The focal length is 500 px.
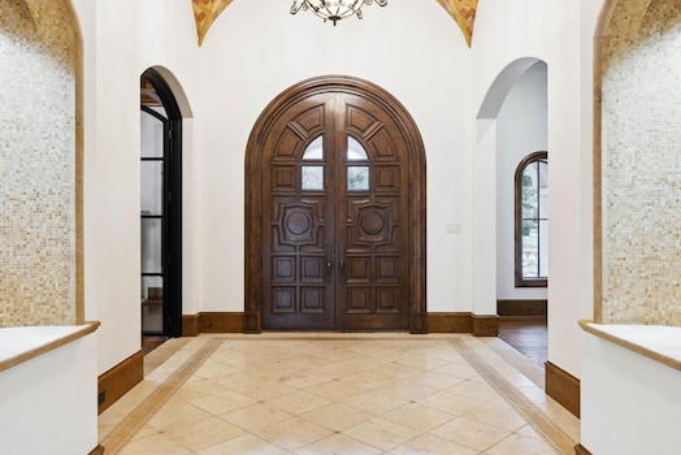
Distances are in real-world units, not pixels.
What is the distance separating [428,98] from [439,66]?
1.28ft

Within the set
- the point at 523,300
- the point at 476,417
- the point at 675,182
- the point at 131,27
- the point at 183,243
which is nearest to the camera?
the point at 675,182

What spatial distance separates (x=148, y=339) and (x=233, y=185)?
195 cm

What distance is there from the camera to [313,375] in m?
4.20

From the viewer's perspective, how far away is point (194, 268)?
18.5 ft

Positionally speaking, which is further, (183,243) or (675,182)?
(183,243)

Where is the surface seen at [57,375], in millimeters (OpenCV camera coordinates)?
(-1141, 595, 2017)

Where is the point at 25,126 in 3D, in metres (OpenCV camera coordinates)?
(-1.37, -0.44, 2.15)

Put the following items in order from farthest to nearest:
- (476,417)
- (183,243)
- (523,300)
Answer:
(523,300) > (183,243) > (476,417)

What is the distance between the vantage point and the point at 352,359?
468 cm

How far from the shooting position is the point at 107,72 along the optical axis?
350 cm

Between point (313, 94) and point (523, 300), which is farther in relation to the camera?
point (523, 300)

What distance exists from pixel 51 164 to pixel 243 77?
3.89m

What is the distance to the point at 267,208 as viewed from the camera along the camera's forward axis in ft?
19.1

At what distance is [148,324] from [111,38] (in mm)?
3456

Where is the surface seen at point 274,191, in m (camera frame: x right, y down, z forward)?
(-0.77, -0.42, 5.81)

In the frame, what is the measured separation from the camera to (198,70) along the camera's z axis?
5760mm

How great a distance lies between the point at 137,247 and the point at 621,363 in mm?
3488

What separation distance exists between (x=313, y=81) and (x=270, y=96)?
53 cm

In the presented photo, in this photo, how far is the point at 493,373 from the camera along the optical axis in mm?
4187

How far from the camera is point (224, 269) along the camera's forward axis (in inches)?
228

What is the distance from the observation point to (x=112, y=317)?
3603mm

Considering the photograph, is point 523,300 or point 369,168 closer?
point 369,168
